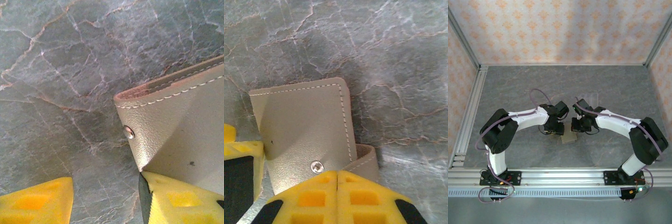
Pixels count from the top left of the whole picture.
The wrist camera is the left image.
L/R offset to the card holder seen at x=194, y=116 (centimeters; count right as positive)	3
the card holder seen at x=194, y=116 depth (from camera) (centimeters)	7
